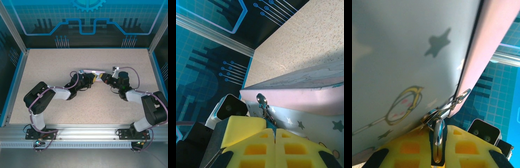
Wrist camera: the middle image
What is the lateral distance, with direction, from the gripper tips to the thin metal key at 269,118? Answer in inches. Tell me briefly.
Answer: 0.2 inches left, roughly.
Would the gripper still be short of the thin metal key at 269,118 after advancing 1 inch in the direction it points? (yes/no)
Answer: Yes
